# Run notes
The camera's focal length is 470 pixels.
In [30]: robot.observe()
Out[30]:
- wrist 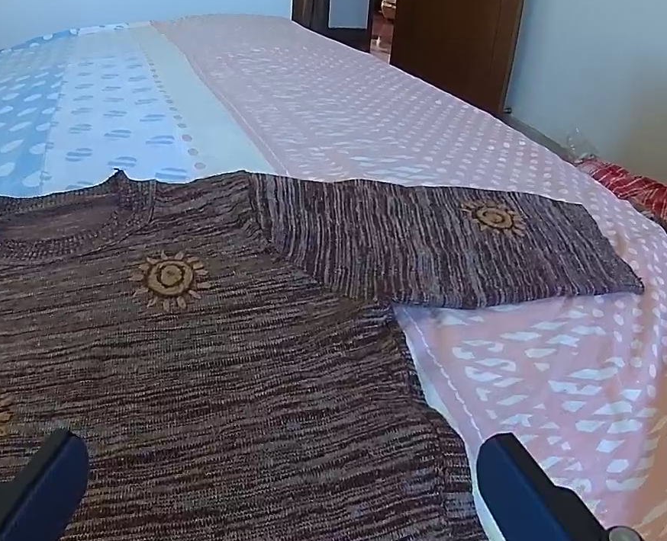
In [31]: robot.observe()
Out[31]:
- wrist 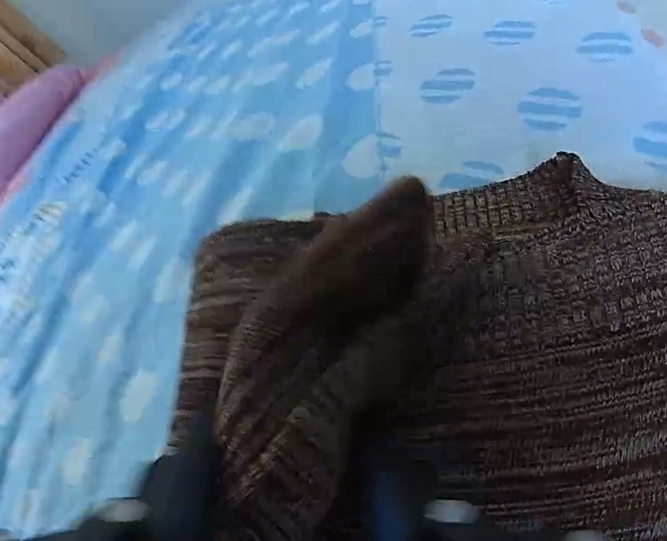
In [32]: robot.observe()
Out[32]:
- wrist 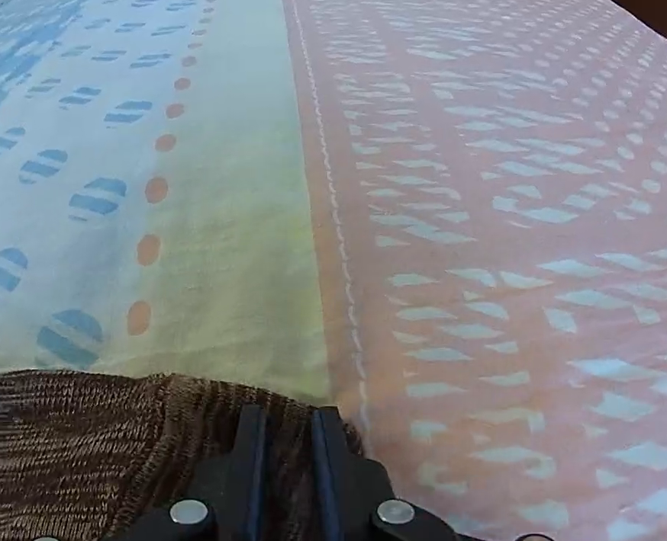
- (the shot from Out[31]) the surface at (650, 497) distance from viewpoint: 83 mm
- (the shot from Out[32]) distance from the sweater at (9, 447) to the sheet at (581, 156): 247 mm
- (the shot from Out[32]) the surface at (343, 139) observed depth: 209 mm
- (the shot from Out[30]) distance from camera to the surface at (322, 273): 304 mm
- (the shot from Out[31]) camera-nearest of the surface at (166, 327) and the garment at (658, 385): the garment at (658, 385)
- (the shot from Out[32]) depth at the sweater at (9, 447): 98 mm
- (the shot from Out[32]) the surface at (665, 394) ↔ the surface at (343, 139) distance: 167 mm
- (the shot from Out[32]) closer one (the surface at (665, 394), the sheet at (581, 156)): the surface at (665, 394)
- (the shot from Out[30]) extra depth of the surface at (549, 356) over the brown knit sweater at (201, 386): 45 mm
